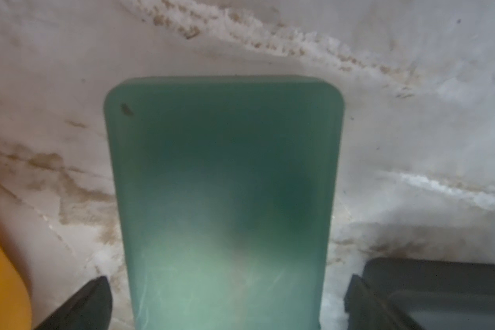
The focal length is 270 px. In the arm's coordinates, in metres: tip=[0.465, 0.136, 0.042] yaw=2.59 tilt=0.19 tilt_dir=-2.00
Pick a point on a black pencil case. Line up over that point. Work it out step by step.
Black pencil case: pixel (462, 307)
Going straight down, the gripper lands at: (231, 288)
Error right in the image ≈ 0.087 m
Error up in the image ≈ -0.008 m
Image right, in the arm's axes = (cos(yaw), sin(yaw)) = (cos(2.59), sin(2.59)) = (-0.852, 0.524)
Image up, in the arm's axes = (-sin(yaw), cos(yaw)) = (-0.524, -0.852)
Move = error right × image right + error up × image up = 0.087 × (-0.852, 0.524) + (-0.008) × (-0.524, -0.852) = (-0.070, 0.052) m
Goal = tip + move = (0.465, 0.136) + (-0.070, 0.052) = (0.395, 0.188) m
Distance to move = √((-0.070)² + 0.052²) = 0.087 m
Lined up already (within 0.02 m)? 0.087 ≥ 0.02, so no
